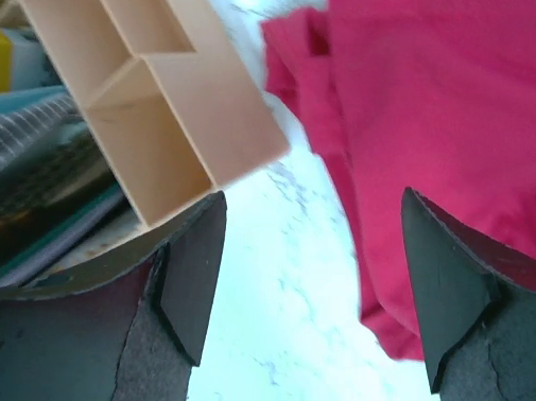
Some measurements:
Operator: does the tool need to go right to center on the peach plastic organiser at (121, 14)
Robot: No.
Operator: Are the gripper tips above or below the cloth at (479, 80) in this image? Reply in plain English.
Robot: The gripper tips appear below the cloth at (479, 80) in the image.
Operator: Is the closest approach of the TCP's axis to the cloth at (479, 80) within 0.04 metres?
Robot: No.
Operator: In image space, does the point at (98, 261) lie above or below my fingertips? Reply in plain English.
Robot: In the picture, the point at (98, 261) is below the fingertips.
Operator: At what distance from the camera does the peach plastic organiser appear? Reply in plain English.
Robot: The peach plastic organiser sits 0.259 metres from the camera.
